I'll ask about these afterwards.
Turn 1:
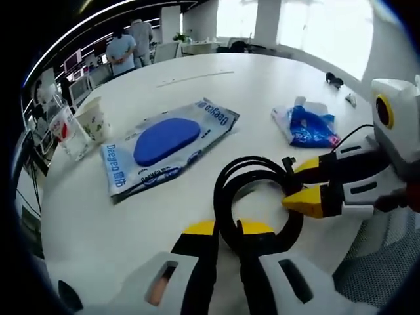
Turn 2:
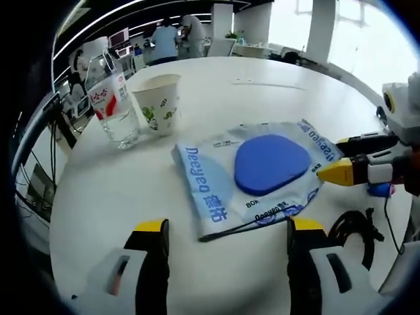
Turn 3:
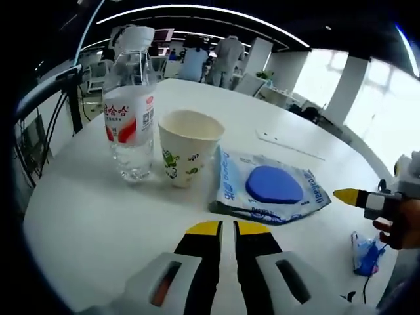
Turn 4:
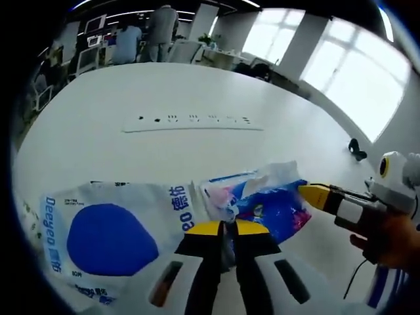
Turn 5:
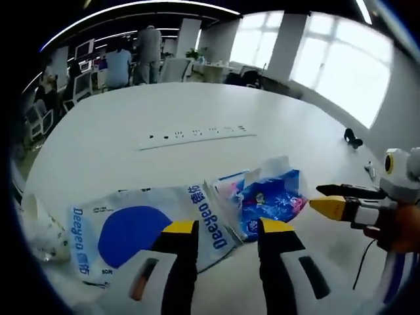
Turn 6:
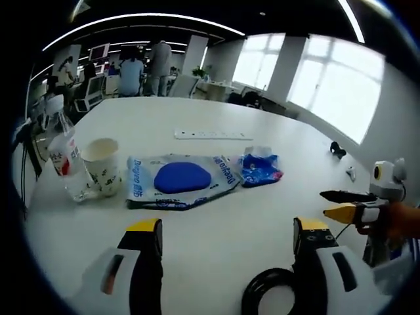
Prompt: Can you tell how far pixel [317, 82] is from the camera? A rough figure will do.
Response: Approx. 1872 millimeters.

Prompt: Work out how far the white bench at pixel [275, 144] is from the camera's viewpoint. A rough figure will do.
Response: Approx. 566 millimeters.

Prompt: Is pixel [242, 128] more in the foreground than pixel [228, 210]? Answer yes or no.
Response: No.

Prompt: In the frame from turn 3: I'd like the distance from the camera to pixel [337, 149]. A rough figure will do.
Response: Approx. 631 millimeters.

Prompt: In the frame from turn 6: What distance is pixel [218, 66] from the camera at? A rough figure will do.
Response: Approx. 4541 millimeters.

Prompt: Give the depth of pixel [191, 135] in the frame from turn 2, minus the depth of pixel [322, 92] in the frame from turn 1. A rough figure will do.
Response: -241 millimeters.

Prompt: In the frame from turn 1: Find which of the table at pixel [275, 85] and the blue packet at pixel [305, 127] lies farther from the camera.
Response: The table.

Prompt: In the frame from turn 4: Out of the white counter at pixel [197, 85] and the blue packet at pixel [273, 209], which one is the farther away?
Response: The white counter.

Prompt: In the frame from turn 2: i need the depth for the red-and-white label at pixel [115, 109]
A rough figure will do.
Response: Approx. 131 millimeters.

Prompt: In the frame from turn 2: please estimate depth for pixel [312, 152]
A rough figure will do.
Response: Approx. 172 millimeters.

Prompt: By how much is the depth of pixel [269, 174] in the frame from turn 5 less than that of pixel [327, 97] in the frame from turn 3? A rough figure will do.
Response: 2147 millimeters.

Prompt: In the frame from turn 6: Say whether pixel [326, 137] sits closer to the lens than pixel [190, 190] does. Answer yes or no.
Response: No.

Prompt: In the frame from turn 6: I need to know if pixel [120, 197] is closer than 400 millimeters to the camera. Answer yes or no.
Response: Yes.

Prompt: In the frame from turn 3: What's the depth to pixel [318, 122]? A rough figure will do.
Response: Approx. 2248 millimeters.

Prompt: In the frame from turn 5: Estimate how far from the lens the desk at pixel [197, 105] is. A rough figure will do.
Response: Approx. 438 millimeters.

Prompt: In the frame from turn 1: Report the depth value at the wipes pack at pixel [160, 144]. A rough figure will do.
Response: Approx. 184 millimeters.

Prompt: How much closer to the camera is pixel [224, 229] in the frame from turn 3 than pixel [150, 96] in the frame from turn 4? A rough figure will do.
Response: 129 millimeters.

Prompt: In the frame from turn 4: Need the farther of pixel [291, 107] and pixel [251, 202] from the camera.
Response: Pixel [291, 107].

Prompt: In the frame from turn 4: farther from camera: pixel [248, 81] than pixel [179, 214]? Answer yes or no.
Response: Yes.

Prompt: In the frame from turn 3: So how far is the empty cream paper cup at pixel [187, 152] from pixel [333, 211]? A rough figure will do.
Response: Approx. 314 millimeters.

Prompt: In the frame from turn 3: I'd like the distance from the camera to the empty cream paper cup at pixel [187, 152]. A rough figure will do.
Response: Approx. 134 millimeters.

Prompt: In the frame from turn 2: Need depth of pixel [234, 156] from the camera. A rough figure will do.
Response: Approx. 165 millimeters.

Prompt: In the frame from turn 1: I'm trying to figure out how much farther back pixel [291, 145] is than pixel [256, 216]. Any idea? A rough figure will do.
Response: Approx. 71 millimeters.

